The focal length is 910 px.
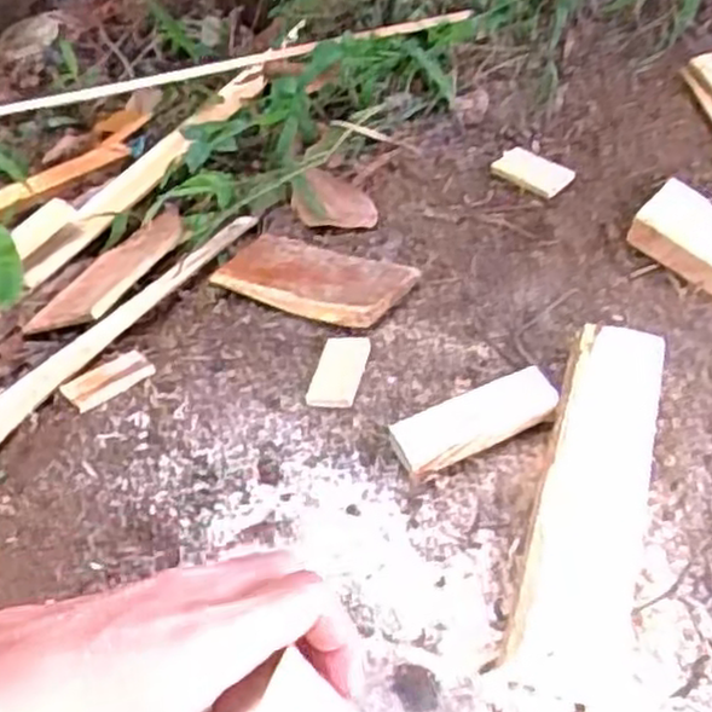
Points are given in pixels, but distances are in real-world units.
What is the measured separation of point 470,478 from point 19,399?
384mm

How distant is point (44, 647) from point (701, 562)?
0.485 m

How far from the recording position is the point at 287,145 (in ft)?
3.383

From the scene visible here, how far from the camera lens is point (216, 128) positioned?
3.708 ft

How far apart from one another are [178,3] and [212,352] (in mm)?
1078

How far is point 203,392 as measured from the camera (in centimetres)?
72.1

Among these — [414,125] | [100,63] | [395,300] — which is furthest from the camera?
[100,63]

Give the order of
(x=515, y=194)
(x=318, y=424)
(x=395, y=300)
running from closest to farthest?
(x=318, y=424) < (x=395, y=300) < (x=515, y=194)

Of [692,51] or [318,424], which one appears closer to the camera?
[318,424]

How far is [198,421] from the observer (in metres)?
0.692

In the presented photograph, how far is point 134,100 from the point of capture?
1.407m

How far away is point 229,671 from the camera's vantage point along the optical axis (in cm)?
28.7

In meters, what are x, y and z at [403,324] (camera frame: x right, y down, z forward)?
(0.039, -0.026, 0.757)

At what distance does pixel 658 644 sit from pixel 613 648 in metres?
0.034

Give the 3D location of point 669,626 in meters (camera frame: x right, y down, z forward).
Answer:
(0.202, 0.175, 0.587)

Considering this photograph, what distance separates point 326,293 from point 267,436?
0.169m

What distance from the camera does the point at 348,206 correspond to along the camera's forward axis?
0.896 m

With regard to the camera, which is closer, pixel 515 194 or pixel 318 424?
pixel 318 424

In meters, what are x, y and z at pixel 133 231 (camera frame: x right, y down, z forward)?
(-0.259, -0.145, 1.052)

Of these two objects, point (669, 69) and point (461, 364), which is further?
point (669, 69)

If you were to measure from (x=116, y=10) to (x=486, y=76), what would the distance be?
3.197ft

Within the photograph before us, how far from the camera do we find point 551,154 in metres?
0.899

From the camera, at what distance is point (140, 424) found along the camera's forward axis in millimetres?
698
